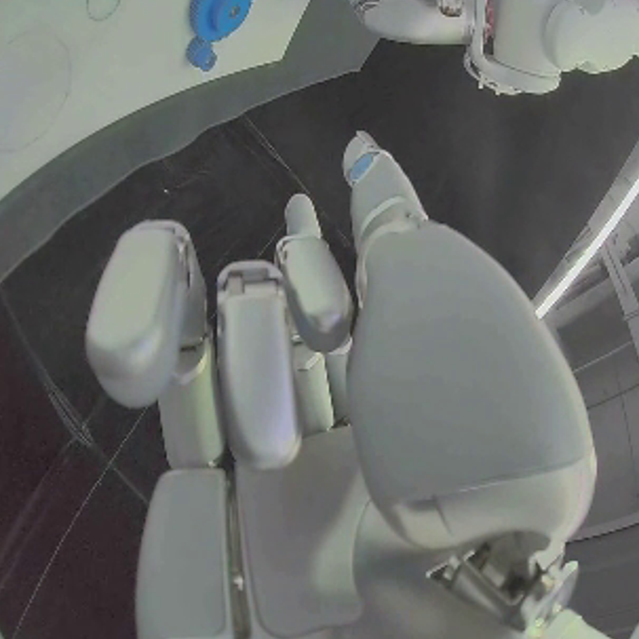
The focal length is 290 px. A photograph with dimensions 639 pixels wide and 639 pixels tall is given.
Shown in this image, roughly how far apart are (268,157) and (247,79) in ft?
2.120

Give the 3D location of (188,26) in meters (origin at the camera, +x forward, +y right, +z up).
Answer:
(0.167, -0.117, 0.176)

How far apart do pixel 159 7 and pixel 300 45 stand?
26.1 cm

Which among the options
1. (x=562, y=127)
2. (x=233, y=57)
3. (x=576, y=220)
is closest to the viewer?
(x=233, y=57)

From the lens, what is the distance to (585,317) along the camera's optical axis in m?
1.939

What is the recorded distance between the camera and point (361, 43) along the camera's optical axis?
511 millimetres

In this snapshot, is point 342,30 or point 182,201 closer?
point 342,30

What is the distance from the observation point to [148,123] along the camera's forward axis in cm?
21.6

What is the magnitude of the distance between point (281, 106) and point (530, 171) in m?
0.889

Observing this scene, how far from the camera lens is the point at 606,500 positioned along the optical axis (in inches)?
54.89

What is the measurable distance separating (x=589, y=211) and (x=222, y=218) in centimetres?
132.6

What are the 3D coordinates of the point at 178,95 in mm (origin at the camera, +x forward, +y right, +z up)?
(222, -144, 159)

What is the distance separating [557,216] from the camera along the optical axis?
31.14 inches

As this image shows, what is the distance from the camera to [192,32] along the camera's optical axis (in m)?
0.176

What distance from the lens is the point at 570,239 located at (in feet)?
2.694

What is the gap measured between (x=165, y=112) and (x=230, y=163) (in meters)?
0.642

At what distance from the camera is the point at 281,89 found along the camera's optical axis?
39.3cm

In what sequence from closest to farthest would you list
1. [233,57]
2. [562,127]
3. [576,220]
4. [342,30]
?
[233,57] → [342,30] → [562,127] → [576,220]

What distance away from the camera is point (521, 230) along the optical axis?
0.869m

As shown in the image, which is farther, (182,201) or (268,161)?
(268,161)

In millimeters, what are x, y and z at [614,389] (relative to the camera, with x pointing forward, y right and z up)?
(1567, 2455, -643)

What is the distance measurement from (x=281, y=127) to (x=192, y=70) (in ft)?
2.497

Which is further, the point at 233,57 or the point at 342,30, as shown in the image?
the point at 342,30
